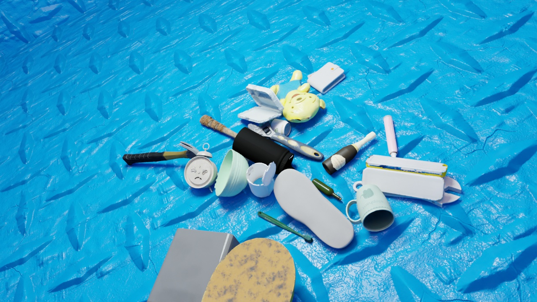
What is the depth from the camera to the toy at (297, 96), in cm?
132.7
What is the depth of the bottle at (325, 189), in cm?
110.4
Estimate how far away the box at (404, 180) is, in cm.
102.7
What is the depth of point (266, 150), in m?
1.150
